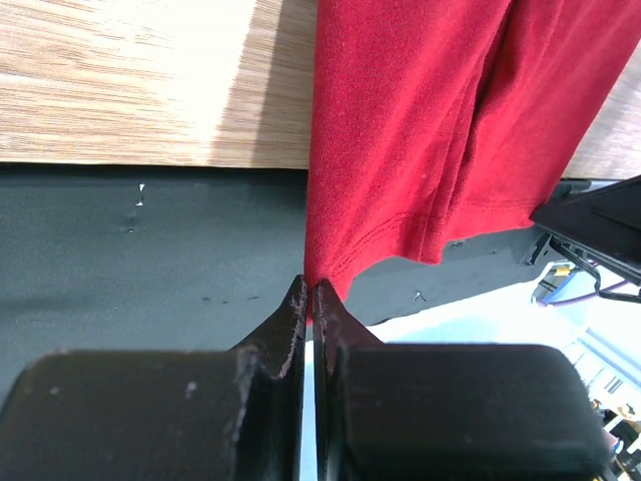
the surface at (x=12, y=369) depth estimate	0.145 metres.
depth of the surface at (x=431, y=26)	0.153 metres.
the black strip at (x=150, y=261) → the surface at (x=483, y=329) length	0.331 metres.
